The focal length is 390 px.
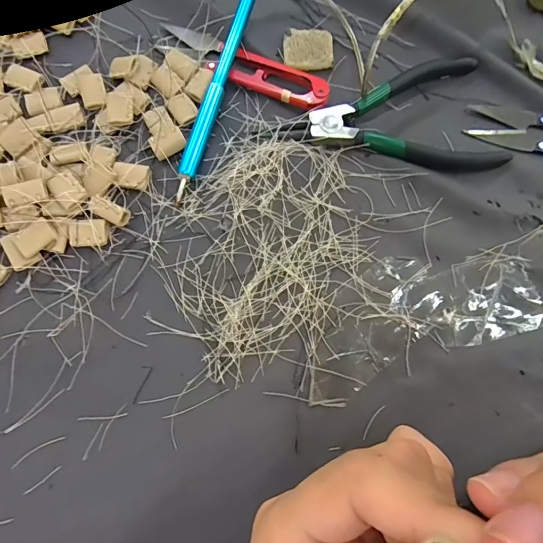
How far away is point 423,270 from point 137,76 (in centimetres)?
20.6

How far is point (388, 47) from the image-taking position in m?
0.26

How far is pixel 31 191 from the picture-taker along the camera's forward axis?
206 mm

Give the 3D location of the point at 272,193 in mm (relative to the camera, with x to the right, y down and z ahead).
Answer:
(1, -45, 229)

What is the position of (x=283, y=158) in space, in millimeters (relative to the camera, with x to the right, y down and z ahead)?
(7, -67, 235)

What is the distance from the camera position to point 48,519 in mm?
184

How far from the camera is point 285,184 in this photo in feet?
0.76

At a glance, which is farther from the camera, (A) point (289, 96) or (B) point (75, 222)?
(A) point (289, 96)

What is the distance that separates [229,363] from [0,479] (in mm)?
120

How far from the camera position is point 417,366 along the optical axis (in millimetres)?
206

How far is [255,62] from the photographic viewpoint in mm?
248

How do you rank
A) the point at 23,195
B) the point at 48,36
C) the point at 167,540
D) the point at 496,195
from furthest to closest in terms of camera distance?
1. the point at 48,36
2. the point at 496,195
3. the point at 23,195
4. the point at 167,540

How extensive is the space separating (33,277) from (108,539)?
0.14m

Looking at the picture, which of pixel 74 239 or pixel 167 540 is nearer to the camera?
pixel 167 540

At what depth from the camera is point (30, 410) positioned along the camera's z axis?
195mm

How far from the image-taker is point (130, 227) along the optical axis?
222 mm

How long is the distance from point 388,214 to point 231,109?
0.12 metres

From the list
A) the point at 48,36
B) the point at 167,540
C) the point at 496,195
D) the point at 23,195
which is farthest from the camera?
the point at 48,36

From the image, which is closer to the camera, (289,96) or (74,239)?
(74,239)

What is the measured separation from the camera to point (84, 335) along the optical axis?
204 mm

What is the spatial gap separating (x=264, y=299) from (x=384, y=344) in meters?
0.07

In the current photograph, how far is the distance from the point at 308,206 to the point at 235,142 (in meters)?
0.06

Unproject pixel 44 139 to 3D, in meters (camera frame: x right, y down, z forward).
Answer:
(-0.131, -0.076, 0.227)
